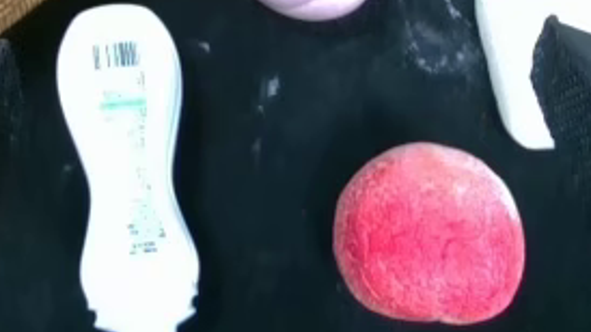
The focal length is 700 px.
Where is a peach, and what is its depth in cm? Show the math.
Pixel: (428, 233)
Edge pixels: (333, 233), (523, 233)
Size in the image = 523 - 333 = 190 px
Physical size ≈ 6.6 cm
Depth = focal length × physical size / size in the image = 700 × 6.6 / 190 = 24.3 cm
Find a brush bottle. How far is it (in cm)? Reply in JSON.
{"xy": [130, 188], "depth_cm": 25.2}
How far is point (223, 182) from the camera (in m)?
0.294
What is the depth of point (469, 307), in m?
0.235
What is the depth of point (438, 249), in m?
0.232
